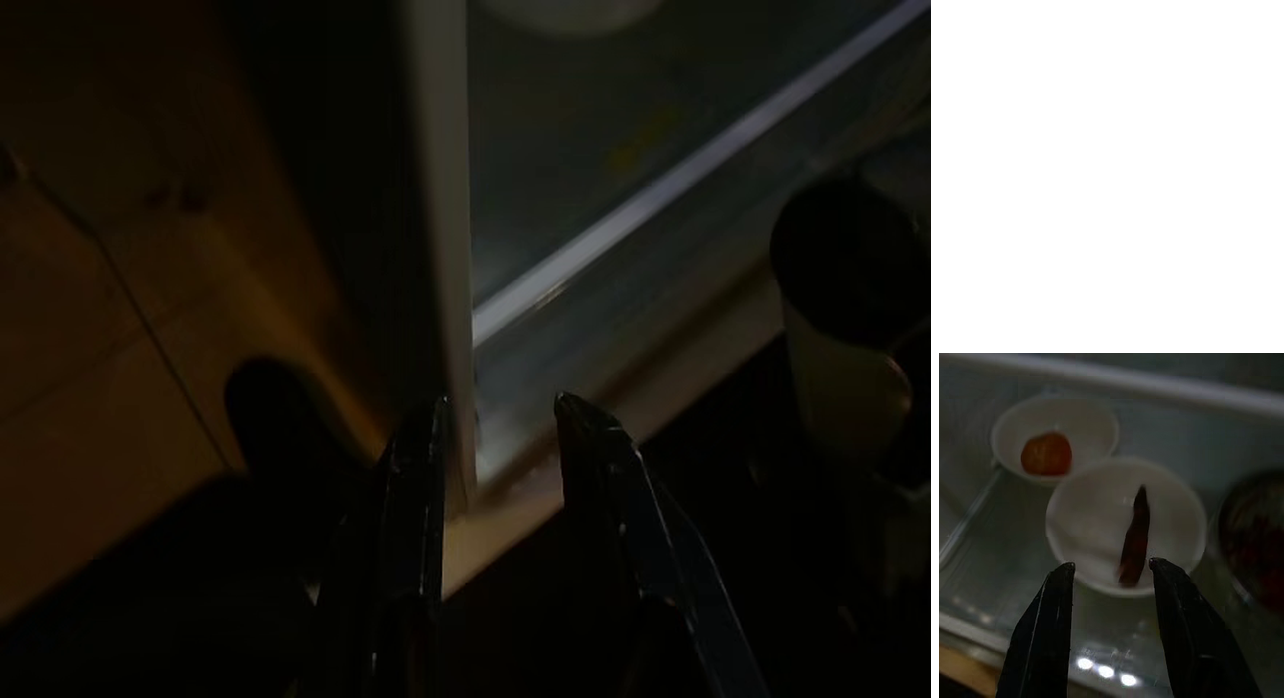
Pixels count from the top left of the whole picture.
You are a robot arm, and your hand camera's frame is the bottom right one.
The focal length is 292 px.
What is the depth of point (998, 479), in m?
0.359
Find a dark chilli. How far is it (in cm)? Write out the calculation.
Pixel: (1135, 532)
Endpoints: (1126, 534), (1148, 539)
Span in pixels = sqrt((1148 - 1126)^2 + (539 - 534)^2) = 23 px
Physical span ≈ 2.2 cm
Depth = focal length * physical span / span in pixels = 292 * 2.2 / 23 = 27.9 cm
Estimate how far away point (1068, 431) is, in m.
0.370
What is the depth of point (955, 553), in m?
0.313
